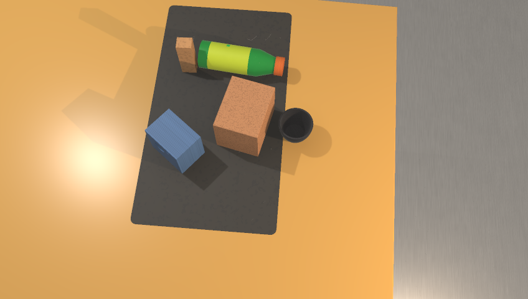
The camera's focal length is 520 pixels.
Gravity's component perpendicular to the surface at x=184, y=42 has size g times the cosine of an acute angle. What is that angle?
0 degrees.
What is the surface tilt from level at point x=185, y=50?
89 degrees.
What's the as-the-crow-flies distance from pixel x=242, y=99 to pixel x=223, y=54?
4 inches.
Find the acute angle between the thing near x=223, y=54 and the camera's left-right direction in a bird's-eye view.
10 degrees.
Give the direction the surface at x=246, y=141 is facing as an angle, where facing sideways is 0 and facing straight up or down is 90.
0 degrees.
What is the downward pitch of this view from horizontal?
68 degrees.
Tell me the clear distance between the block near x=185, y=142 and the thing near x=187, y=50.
4 inches.
